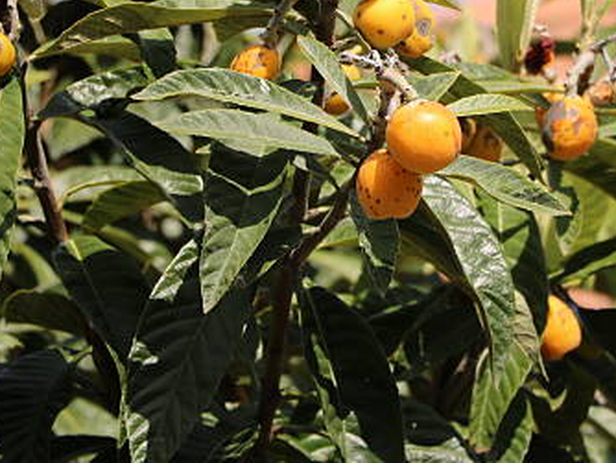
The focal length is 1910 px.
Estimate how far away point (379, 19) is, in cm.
101.1
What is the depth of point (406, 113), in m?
0.950
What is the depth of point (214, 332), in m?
1.051
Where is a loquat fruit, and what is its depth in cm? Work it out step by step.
Position in the image: (423, 137)
Endpoints: (390, 120), (458, 152)
Size in the image = sqrt((458 - 390)**2 + (152 - 120)**2) = 75 px
True size ~ 3.7 cm
Depth = focal length * true size / size in the image = 1910 * 3.7 / 75 = 94.2 cm
